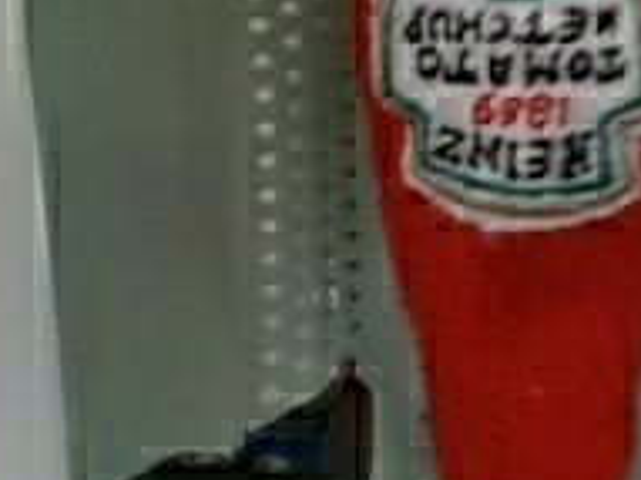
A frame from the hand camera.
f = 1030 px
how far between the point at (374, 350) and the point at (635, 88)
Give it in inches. Best guess: 3 inches.
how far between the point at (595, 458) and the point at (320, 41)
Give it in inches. Best guess: 4 inches.
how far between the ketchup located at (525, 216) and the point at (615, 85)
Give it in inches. Best guess: 1 inch.
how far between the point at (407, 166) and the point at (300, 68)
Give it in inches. Best guess: 2 inches.
